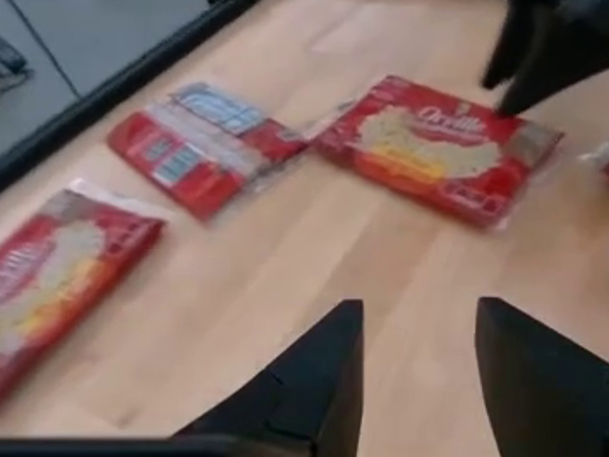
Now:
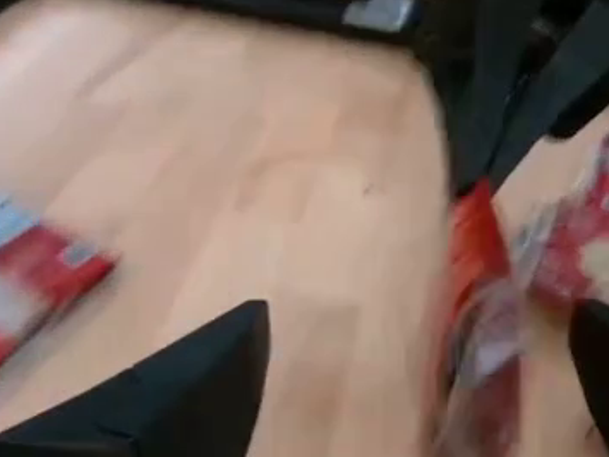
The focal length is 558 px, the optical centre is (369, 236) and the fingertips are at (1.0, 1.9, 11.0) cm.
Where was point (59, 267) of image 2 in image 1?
[276, 140]
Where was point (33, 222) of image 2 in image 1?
[267, 116]
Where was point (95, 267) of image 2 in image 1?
[296, 143]
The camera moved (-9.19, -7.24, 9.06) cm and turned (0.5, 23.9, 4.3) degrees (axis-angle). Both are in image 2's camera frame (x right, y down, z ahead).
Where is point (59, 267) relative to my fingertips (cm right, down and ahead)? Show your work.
Match in image 1: (276, 140)
Lens distortion: small
Without the rotation = (276, 140) rotated by (-0.5, -23.9, -4.3) degrees = (-7, 146)
Parallax in y = 146 - 267 = -121 px
Pixels from centre = 146 - 236 = -90 px
Depth = (focal length * move down - pixels from centre * move ahead) / parallax = (558 * (-7.24) - (-90) * 9.06) / (-121) = (-4039.92 - (-815.4)) / (-121) = -3224.52 / (-121) = 26.6 cm
Right of the camera: about -15.0 cm
Down from the camera: about 1.5 cm
From the fingertips = (right, down, depth) - fingertips = (-15.0, 1.5, 26.6) - (1.0, 1.9, 11.0) = (-16.0, -0.4, 15.6) cm
Between the fingers? no
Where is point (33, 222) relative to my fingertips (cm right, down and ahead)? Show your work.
Match in image 1: (267, 116)
Lens distortion: small
Without the rotation = (267, 116) rotated by (-0.5, -23.9, -4.3) degrees = (-22, 118)
Parallax in y = 118 - 222 = -104 px
Pixels from centre = 118 - 236 = -118 px
Depth = (focal length * move down - pixels from centre * move ahead) / parallax = (558 * (-7.24) - (-118) * 9.06) / (-104) = (-4039.92 - (-1069.08)) / (-104) = -2970.84 / (-104) = 28.6 cm
Right of the camera: about -17.4 cm
Down from the camera: about -0.7 cm
From the fingertips = (right, down, depth) - fingertips = (-17.4, -0.7, 28.6) - (1.0, 1.9, 11.0) = (-18.4, -2.6, 17.6) cm
Between the fingers? no
